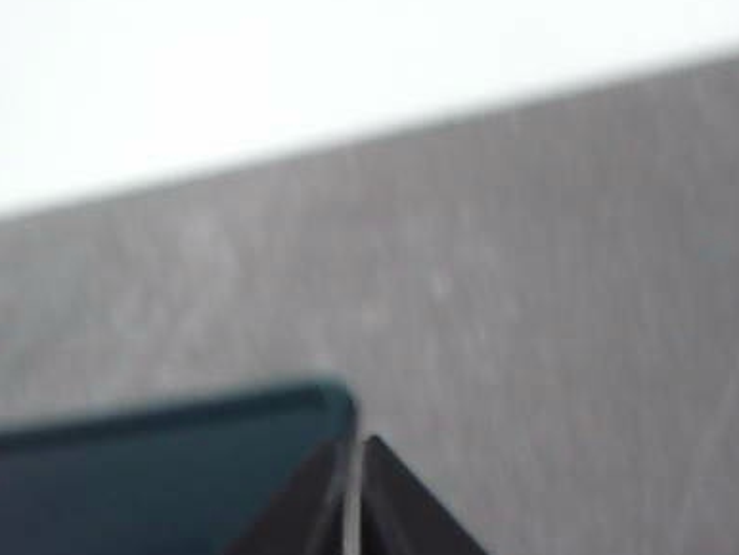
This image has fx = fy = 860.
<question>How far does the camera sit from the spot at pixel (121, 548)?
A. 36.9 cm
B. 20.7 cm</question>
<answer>A.</answer>
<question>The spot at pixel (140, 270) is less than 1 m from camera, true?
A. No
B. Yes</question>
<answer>B.</answer>
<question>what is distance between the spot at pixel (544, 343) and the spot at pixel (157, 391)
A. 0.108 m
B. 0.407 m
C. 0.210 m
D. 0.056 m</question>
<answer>C.</answer>
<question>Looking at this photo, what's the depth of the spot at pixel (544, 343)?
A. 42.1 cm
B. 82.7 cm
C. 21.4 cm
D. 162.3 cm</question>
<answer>A.</answer>
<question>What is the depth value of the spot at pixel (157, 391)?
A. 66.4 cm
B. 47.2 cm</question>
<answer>B.</answer>
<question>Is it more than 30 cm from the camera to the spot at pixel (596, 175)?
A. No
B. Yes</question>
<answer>B.</answer>
